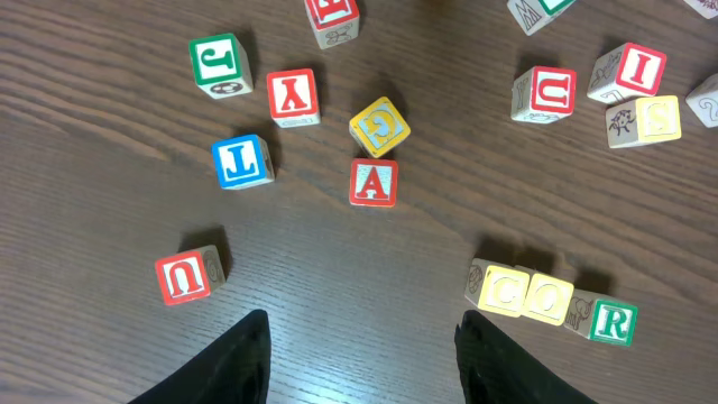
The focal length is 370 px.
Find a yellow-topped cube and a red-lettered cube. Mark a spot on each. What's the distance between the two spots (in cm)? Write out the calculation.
Yellow-topped cube: at (379, 129), depth ≈ 23.7 cm
Red-lettered cube: at (290, 84), depth ≈ 23.4 cm
Gap in the image plane ≈ 6.4 cm
Depth gap = 23.7 - 23.4 = 0.3 cm
Straight-line distance = √(gap in the image plane² + depth gap²) = √(6.4² + 0.3²) = 6.4 cm
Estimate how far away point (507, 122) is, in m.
0.271
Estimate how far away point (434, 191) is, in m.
0.269
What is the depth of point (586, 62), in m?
0.273
